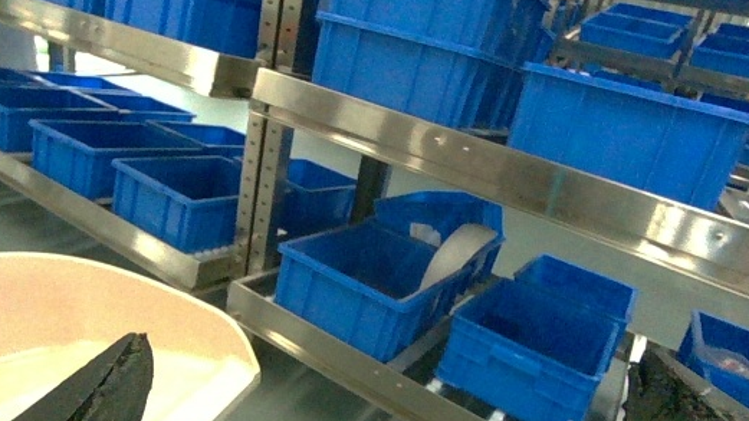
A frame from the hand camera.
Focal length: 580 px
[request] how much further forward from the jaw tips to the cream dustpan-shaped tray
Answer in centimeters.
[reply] 16.9 centimetres
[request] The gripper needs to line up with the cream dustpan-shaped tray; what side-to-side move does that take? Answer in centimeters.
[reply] 17.5 centimetres to the left
